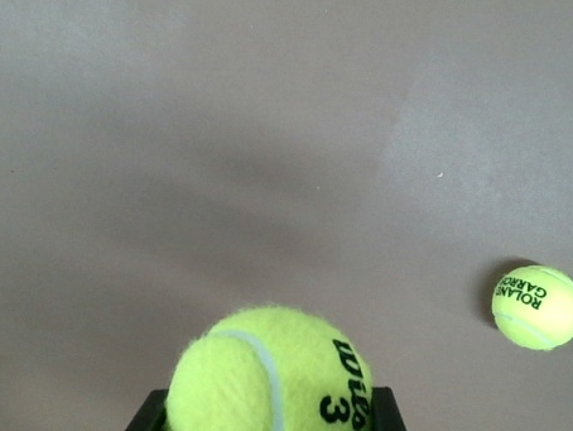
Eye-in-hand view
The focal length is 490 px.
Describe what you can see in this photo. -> A yellow-green tennis ball sits at the bottom of the view, between the dark fingertips of the gripper. Another tennis ball with dark lettering rests on the right side. The surface behind them is plain and greyish brown, with a few tiny light specks.
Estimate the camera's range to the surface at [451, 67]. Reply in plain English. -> The depth is 41.1 centimetres.
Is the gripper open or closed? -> Partly open, with its fingers around a ball.
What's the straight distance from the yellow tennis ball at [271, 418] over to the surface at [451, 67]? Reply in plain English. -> 36.9 centimetres or so.
